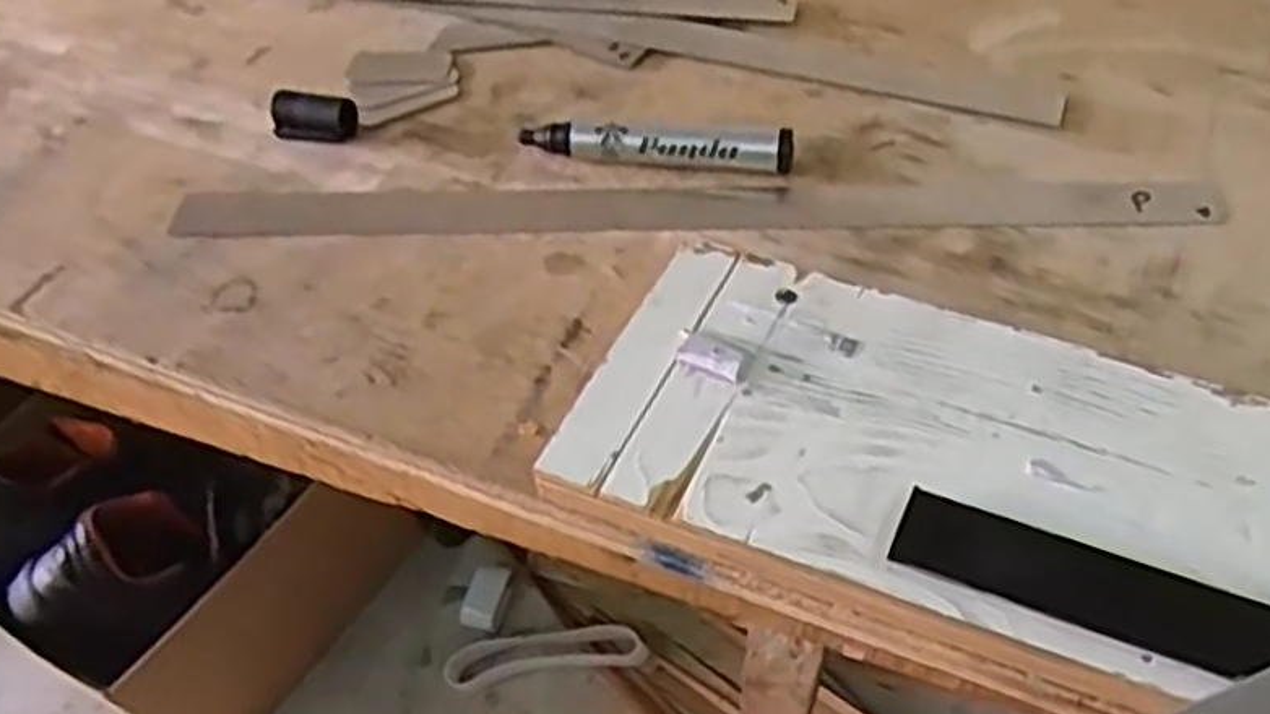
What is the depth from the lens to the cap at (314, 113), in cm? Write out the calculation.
Opposite edges: (269, 111), (359, 124)
Real span across the line of sight ≈ 4.1 cm
Apparent span = √((359 - 269)² + (124 - 111)²) = 91 px
Focal length ≈ 1080 px
Depth = focal length · real span / apparent span = 1080 · 4.1 / 91 = 48.7 cm
